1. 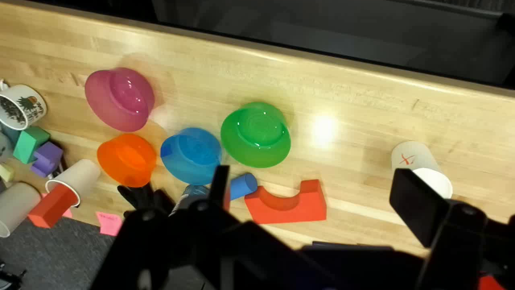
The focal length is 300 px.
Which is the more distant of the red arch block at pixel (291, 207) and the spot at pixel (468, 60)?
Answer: The farther one is the spot at pixel (468, 60).
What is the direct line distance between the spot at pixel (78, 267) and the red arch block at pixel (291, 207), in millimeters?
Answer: 3080 mm or so.
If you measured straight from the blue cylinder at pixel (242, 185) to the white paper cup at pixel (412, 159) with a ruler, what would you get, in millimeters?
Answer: Just about 296 mm.
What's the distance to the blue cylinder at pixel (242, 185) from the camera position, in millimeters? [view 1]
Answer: 571 mm, roughly.
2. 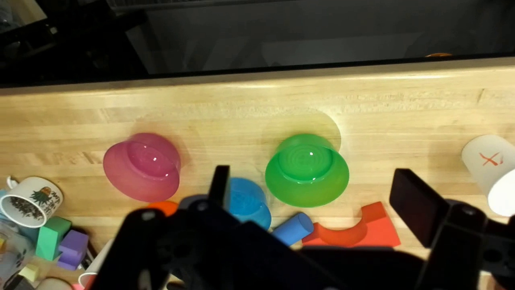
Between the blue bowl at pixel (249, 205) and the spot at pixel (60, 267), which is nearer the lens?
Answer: It looks like the blue bowl at pixel (249, 205) is nearer.
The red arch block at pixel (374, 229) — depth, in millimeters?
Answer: It's roughly 482 mm from the lens.
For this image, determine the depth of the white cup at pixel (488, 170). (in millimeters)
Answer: 370 mm or so.
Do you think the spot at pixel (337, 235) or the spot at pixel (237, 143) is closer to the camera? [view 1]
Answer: Going with the spot at pixel (237, 143).
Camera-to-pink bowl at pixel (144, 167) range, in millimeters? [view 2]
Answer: Approximately 497 mm.
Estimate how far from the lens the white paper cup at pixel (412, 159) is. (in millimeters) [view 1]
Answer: 431 mm or so.
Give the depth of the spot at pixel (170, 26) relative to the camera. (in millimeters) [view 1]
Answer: 479 mm, roughly.
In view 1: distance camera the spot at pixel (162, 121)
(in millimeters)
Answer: 567 mm.
